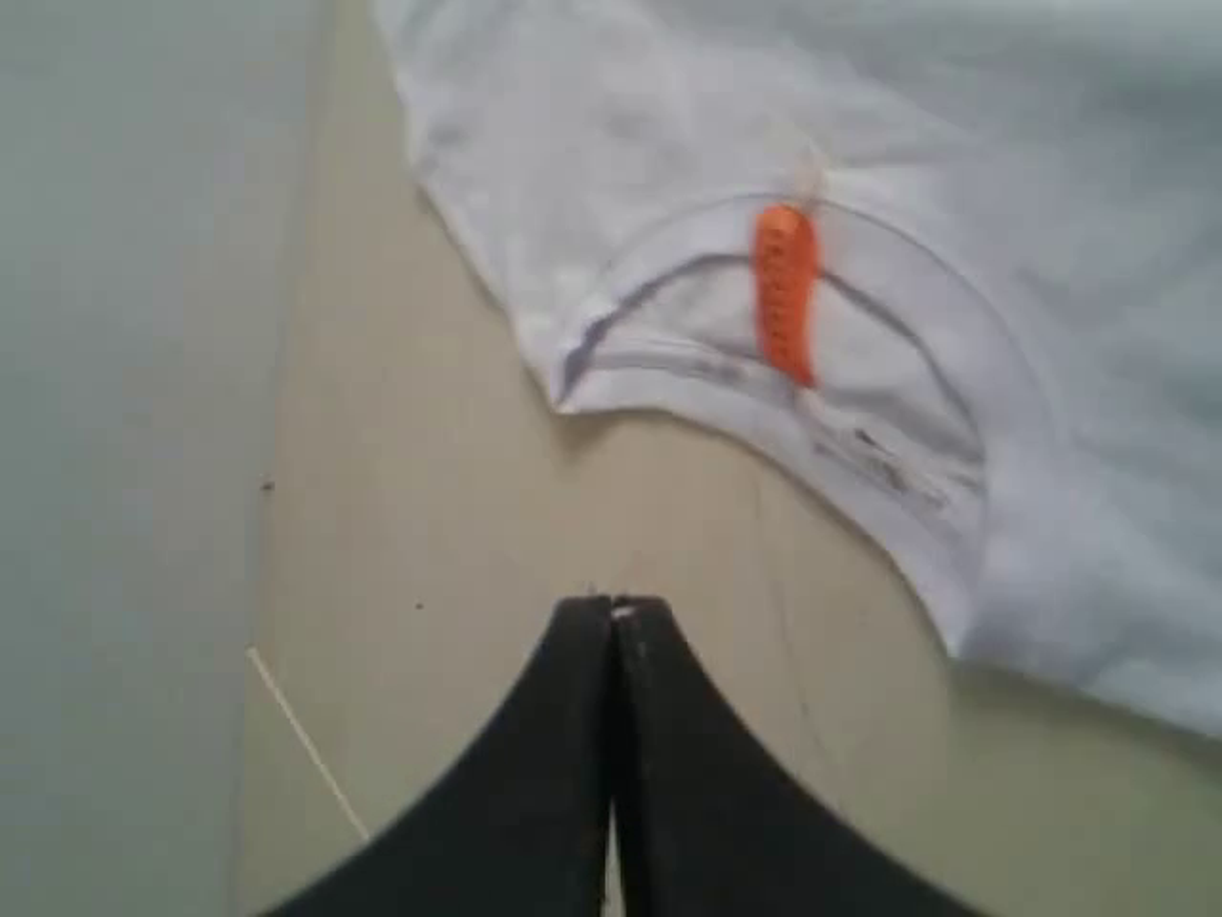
[request] How long is it, the tag in centimeters? Roughly is fine.
[reply] 5 cm.
[request] Distance of the collar from the lens in centimeters? Roughly is fine.
[reply] 28 cm.
[request] How far is the tag from me, looking through this camera in centimeters? Roughly is fine.
[reply] 26 cm.
[request] Am I right that the tag is wider than 3 cm?
[reply] No.
